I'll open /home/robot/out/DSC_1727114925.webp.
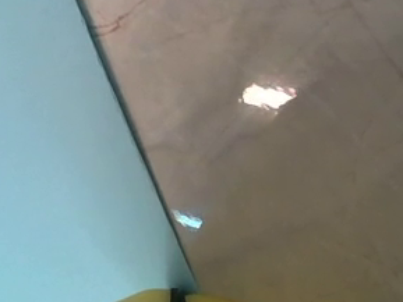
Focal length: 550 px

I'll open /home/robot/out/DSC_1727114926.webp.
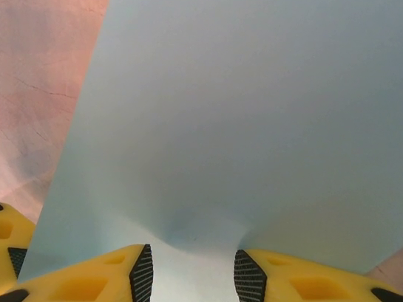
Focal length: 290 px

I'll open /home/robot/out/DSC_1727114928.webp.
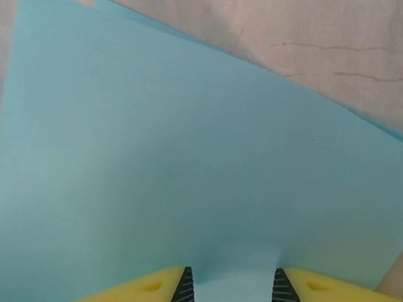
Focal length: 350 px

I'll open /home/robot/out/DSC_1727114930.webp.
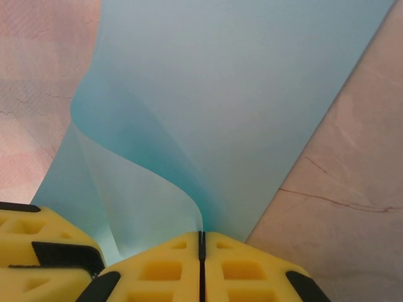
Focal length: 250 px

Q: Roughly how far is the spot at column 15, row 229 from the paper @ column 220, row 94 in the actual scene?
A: 87 millimetres
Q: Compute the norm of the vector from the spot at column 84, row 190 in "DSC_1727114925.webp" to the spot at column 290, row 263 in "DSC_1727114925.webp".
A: 41 millimetres
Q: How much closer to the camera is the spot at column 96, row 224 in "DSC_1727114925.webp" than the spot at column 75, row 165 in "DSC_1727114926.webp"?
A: 25 millimetres
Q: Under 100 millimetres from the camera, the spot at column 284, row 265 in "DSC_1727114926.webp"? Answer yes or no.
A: yes
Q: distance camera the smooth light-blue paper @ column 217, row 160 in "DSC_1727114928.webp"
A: 87 millimetres
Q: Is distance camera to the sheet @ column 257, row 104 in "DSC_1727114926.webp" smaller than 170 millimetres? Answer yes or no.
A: yes
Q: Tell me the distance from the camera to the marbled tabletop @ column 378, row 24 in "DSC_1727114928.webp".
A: 61 millimetres
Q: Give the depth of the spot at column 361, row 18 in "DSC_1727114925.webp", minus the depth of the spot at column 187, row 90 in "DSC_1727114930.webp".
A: -35 millimetres
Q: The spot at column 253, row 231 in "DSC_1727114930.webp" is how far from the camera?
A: 84 millimetres
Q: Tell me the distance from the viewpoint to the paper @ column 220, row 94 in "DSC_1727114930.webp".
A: 79 millimetres
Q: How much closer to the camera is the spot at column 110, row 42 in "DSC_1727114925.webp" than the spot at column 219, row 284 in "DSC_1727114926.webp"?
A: 26 millimetres
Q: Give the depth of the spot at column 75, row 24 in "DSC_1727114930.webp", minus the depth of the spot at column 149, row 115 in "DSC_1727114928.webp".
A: 21 millimetres
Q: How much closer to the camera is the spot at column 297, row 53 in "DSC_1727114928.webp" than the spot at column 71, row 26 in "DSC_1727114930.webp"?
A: 45 millimetres
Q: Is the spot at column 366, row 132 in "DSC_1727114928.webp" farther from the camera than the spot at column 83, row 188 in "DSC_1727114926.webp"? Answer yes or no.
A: no
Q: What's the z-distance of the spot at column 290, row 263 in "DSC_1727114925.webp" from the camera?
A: 74 millimetres
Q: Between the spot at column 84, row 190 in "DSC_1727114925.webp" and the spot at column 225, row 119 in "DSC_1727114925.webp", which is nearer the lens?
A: the spot at column 225, row 119 in "DSC_1727114925.webp"
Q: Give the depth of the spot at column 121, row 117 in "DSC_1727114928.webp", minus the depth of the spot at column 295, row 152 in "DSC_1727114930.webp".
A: 28 millimetres
